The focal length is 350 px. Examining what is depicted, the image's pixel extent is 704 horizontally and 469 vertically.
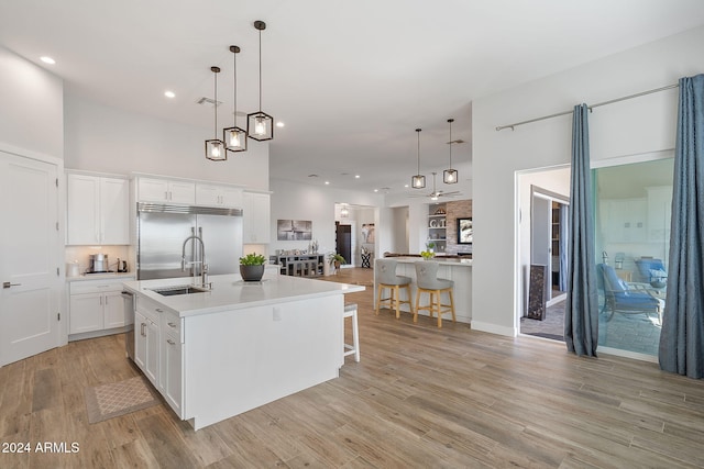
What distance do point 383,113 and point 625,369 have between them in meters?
4.26

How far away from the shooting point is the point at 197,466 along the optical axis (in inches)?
77.9

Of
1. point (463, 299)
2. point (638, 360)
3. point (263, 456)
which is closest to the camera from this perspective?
point (263, 456)

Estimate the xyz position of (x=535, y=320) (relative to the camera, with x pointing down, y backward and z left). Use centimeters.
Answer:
(136, -553, -290)

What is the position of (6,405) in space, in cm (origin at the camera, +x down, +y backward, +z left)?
(132, -270, 267)

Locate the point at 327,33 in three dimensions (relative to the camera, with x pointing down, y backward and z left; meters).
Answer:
(-1.87, -3.24, 0.23)

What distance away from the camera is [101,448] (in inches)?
84.1

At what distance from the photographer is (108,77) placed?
409 cm

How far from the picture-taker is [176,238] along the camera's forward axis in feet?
16.5

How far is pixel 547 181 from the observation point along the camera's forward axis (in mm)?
6320

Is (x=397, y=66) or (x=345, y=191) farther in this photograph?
(x=345, y=191)

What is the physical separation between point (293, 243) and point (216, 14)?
8350 millimetres

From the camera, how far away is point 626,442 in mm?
2213

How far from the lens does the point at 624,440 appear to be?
2227 millimetres

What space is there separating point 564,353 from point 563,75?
3150 mm

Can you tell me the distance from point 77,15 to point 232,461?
146 inches

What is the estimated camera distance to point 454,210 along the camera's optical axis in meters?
12.3

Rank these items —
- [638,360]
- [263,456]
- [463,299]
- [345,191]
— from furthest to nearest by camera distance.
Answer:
[345,191] > [463,299] > [638,360] > [263,456]

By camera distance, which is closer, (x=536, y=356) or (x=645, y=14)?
(x=645, y=14)

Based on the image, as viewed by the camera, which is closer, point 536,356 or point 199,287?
point 199,287

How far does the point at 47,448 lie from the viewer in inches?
84.6

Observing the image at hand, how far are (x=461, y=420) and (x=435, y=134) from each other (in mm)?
5052

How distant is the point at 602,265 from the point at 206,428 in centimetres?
418
